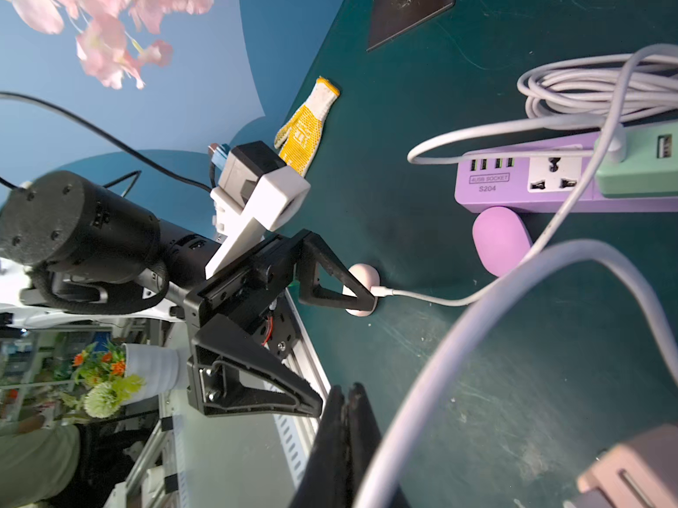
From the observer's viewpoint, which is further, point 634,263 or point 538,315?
point 538,315

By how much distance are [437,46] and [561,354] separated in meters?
0.345

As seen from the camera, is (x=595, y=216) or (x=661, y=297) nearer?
(x=661, y=297)

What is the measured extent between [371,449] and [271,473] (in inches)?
18.97

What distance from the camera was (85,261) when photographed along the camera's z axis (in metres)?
0.180

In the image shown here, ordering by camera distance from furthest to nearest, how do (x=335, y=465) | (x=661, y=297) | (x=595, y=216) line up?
(x=595, y=216)
(x=661, y=297)
(x=335, y=465)

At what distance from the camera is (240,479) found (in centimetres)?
50.9

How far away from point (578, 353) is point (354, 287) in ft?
0.574

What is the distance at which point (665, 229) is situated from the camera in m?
0.200

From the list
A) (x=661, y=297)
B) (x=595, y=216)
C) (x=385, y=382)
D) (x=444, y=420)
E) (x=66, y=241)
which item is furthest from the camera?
(x=385, y=382)

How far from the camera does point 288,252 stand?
0.239 metres

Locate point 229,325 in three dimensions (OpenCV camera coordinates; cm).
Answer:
(-6.5, 3.9, 17.7)

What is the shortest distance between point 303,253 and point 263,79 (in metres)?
0.469

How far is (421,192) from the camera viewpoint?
343 millimetres

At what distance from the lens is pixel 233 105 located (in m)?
0.587

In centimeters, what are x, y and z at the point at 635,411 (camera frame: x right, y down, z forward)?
(19.7, 9.7, 20.0)

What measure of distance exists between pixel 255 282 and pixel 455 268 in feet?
0.654

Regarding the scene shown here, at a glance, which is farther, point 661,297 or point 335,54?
point 335,54

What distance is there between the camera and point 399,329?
338 millimetres

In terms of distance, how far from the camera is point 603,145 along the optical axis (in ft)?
0.482

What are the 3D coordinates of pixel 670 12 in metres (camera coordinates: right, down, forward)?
(0.251, -0.170, 0.210)

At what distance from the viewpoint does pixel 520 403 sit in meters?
0.246

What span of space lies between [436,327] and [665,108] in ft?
0.771
